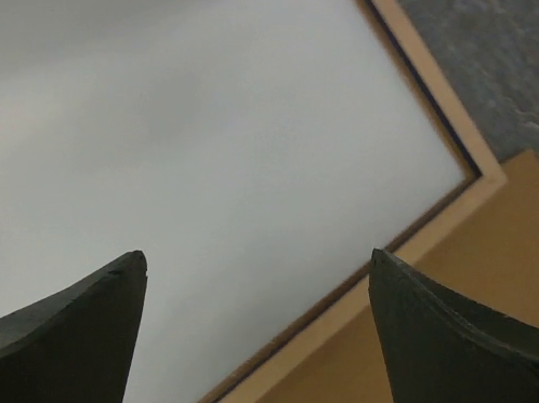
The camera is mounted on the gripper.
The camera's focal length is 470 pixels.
Question: From the wrist camera view, is the white sheet seen at (84, 102) on the gripper's left side? True or false?
Answer: True

Question: The white sheet seen at (84, 102) — how far ahead of the fingertips along the approach axis? A rough figure will do. Reply in plain English.
Answer: Approx. 14 cm.

